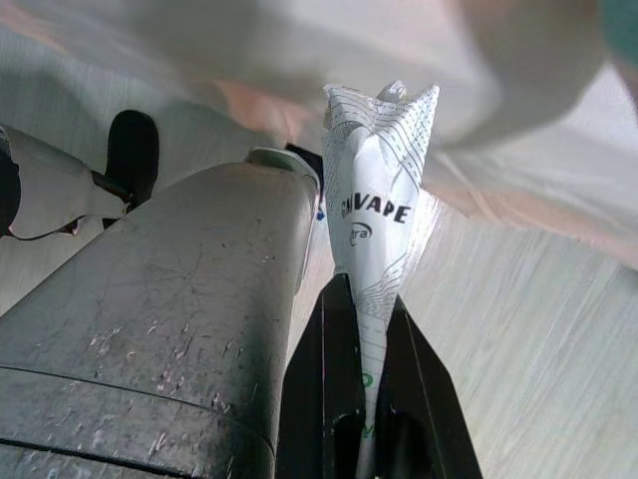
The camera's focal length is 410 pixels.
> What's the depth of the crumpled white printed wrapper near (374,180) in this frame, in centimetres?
8.2 centimetres.
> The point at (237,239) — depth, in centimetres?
13.7 centimetres.
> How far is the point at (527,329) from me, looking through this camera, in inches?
26.5 inches.
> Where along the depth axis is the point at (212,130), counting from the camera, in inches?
23.0 inches.
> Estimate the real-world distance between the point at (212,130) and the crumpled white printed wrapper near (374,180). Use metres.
0.545 metres.
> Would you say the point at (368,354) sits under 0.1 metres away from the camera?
Yes.
